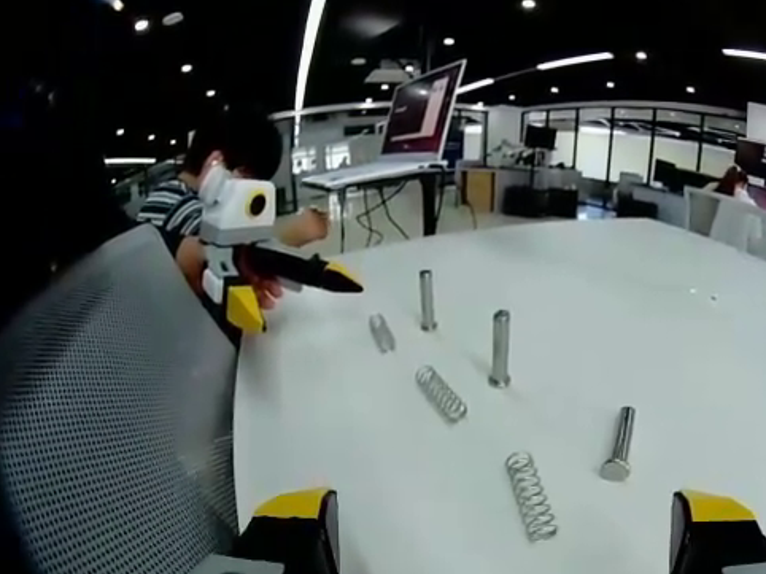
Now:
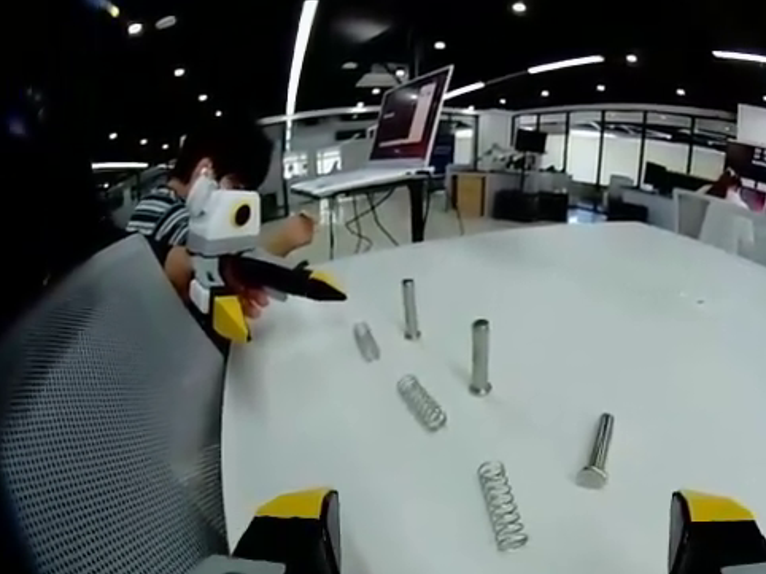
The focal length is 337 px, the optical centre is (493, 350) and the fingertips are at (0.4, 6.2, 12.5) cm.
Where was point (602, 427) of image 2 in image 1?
[623, 421]
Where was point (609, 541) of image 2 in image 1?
[633, 534]
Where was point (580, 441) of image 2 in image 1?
[602, 434]
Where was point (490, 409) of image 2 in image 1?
[510, 401]
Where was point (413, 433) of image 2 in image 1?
[433, 424]
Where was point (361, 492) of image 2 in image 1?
[378, 484]
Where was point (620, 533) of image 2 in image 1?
[643, 526]
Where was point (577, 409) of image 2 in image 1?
[593, 402]
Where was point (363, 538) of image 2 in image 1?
[364, 536]
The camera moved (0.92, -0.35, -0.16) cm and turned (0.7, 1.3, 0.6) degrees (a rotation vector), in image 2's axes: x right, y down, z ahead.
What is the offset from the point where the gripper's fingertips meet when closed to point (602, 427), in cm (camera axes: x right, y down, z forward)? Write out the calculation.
Same point in image 1: (623, 421)
Lens distortion: too large to triangulate
Depth ≈ 21.4 cm
Right of the camera ≈ 7.3 cm
Down from the camera ≈ 5.2 cm
From the fingertips = (right, down, depth) − fingertips = (7.3, 5.2, 21.4) − (0.4, 6.2, 12.5) = (6.9, -1.0, 8.9) cm
Is that point where the fingertips would close? no
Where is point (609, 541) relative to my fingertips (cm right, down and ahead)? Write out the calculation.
Same point in image 1: (633, 534)
Lens distortion: too large to triangulate
Depth ≈ 14.9 cm
Right of the camera ≈ 6.1 cm
Down from the camera ≈ 10.1 cm
From the fingertips = (right, down, depth) − fingertips = (6.1, 10.1, 14.9) − (0.4, 6.2, 12.5) = (5.7, 3.9, 2.4) cm
Is that point where the fingertips would close? no
